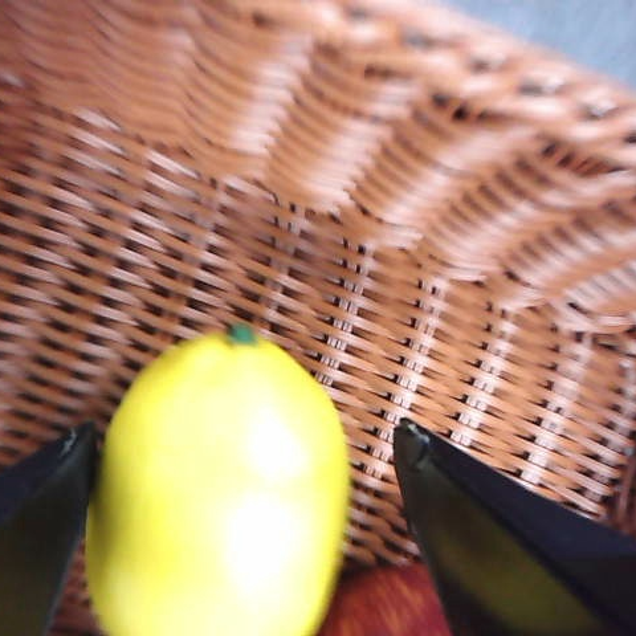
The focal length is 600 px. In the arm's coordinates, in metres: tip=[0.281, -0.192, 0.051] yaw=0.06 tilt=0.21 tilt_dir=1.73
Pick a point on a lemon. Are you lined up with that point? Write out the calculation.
Lemon: at (217, 520)
Spot straight below the gripper: (246, 440)
Gap right in the picture ≈ -0.004 m
Gap up in the picture ≈ -0.006 m
Picture right, in the arm's axes = (cos(yaw), sin(yaw)) = (cos(0.06), sin(0.06)) = (0.998, 0.060)
Picture up, in the arm's axes = (-sin(yaw), cos(yaw)) = (-0.060, 0.998)
Move = gap right * picture right + gap up * picture up = -0.004 * (0.998, 0.060) + (-0.006) * (-0.060, 0.998) = (-0.004, -0.006) m
New position = tip + move = (0.281, -0.192) + (-0.004, -0.006) = (0.277, -0.198) m
Length of the move = sqrt((-0.004)^2 + (-0.006)^2) = 0.007 m
Lined up (within 0.02 m)? 0.007 < 0.02, so yes
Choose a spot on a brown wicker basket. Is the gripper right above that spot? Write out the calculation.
Brown wicker basket: at (68, 186)
Spot straight below the gripper: (246, 440)
Gap right in the picture ≈ -0.049 m
Gap up in the picture ≈ 0.058 m
Picture right, in the arm's axes = (cos(yaw), sin(yaw)) = (cos(0.06), sin(0.06)) = (0.998, 0.060)
Picture up, in the arm's axes = (-sin(yaw), cos(yaw)) = (-0.060, 0.998)
Move = gap right * picture right + gap up * picture up = -0.049 * (0.998, 0.060) + 0.058 * (-0.060, 0.998) = (-0.052, 0.055) m
New position = tip + move = (0.281, -0.192) + (-0.052, 0.055) = (0.229, -0.137) m
Length of the move = sqrt((-0.052)^2 + 0.055^2) = 0.076 m
Lined up (within 0.02 m)? 0.076 >= 0.02, so no
